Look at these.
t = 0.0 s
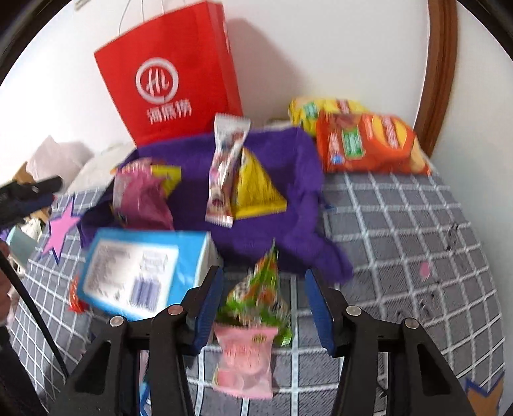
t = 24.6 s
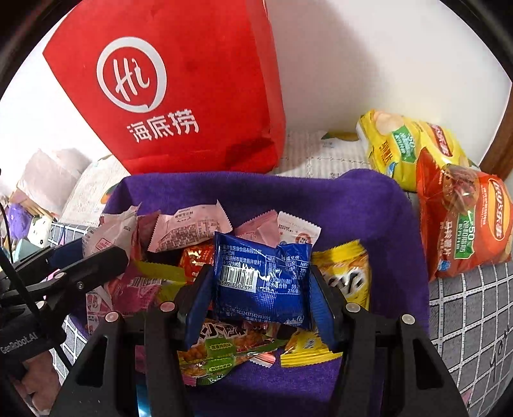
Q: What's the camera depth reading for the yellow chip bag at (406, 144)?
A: 150 mm.
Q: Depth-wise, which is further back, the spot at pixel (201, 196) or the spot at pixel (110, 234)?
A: The spot at pixel (201, 196).
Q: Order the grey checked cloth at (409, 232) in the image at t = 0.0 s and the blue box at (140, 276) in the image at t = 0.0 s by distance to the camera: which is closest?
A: The blue box.
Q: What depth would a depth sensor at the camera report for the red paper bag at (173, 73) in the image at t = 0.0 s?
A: 253 mm.
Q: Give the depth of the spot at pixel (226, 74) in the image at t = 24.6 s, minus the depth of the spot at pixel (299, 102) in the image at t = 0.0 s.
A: -232 mm.
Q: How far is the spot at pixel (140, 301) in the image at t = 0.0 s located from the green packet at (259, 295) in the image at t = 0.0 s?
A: 97 mm.
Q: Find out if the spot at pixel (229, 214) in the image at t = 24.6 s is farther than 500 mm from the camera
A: No.
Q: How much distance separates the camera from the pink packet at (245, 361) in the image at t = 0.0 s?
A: 126 mm.
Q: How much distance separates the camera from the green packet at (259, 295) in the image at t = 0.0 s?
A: 127 mm.
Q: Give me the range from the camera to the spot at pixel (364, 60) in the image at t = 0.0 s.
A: 306 mm.
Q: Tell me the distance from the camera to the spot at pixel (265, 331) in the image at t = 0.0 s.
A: 140 mm.
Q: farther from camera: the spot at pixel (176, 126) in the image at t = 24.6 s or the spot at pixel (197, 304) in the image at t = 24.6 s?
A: The spot at pixel (176, 126) in the image at t = 24.6 s.
